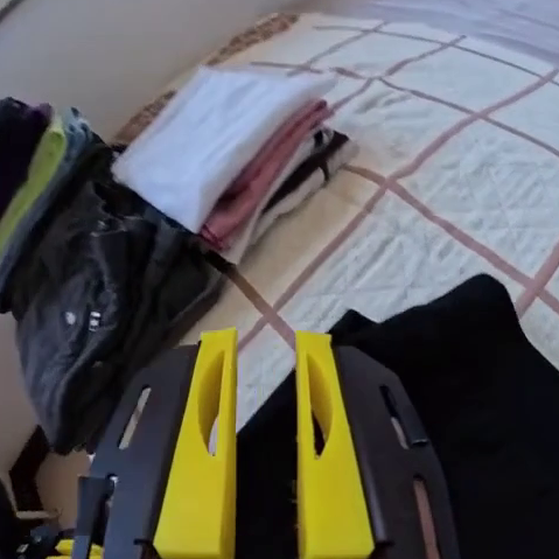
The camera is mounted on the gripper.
The estimated depth of the surface at (334,257) from the camera is 0.348 m.
The estimated depth of the surface at (42,139) from the camera is 0.443 m.
The estimated depth of the surface at (0,384) from the camera is 1.012 m.
The estimated depth of the surface at (103,302) from the camera is 0.341 m.
The estimated depth of the surface at (169,163) from the camera is 0.397 m.
